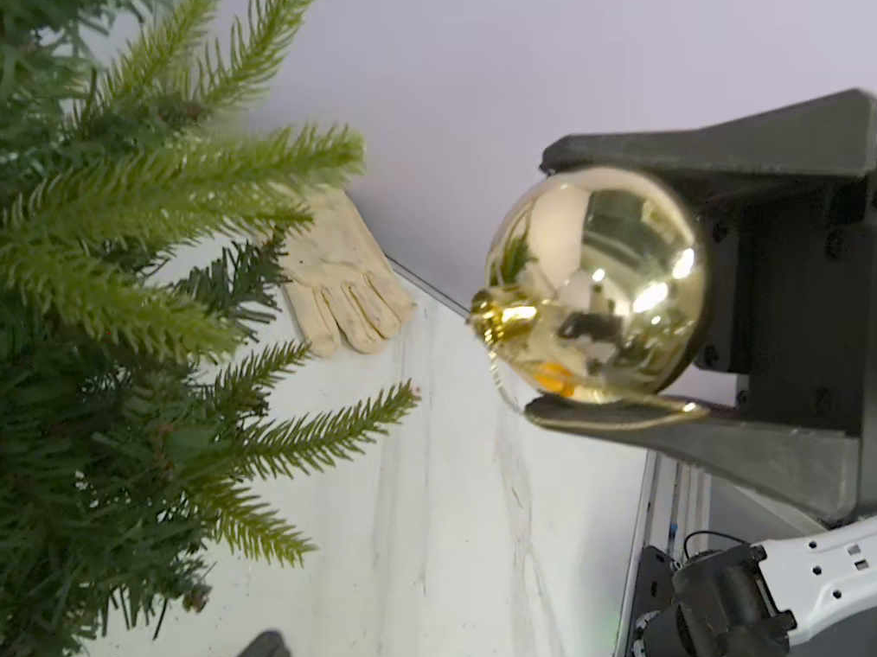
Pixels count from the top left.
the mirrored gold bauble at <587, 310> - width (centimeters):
5.2
